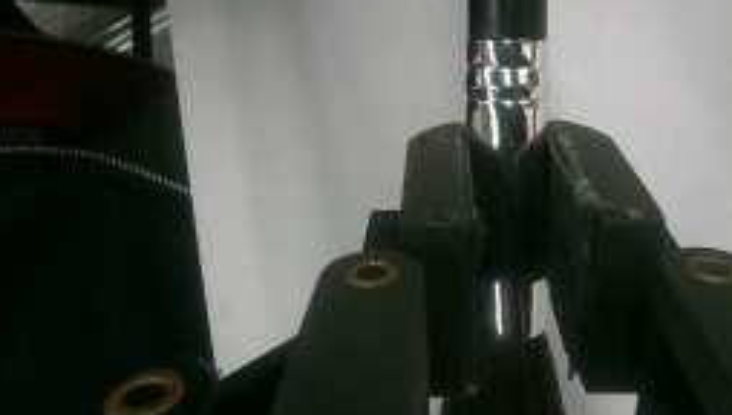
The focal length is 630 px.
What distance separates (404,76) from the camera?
222 millimetres

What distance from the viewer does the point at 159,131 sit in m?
0.34

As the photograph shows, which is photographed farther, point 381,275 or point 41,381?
point 41,381

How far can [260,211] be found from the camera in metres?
0.23

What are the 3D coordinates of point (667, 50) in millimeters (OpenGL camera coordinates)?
(92, 48, -180)

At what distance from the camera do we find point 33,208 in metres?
0.26

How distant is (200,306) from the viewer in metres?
0.24

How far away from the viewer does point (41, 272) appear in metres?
0.25

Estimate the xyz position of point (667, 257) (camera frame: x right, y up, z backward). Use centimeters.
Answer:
(3.7, -0.6, -7.3)

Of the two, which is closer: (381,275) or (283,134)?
(381,275)

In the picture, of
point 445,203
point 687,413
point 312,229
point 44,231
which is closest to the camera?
point 687,413

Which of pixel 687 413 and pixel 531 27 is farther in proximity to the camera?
pixel 531 27

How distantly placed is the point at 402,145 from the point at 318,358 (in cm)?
15.6

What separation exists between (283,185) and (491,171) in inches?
5.44

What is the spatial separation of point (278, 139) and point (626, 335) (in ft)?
0.59

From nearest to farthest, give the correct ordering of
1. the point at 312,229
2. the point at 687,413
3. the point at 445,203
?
the point at 687,413 < the point at 445,203 < the point at 312,229

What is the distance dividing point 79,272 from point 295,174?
0.09m

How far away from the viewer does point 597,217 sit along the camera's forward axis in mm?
75

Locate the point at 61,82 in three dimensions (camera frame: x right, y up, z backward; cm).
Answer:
(-15.3, 6.4, -34.4)

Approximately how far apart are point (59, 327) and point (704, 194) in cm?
22.2

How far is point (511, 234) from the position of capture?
0.10m

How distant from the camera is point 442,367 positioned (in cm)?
8.1

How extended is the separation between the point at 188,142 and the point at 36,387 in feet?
0.33
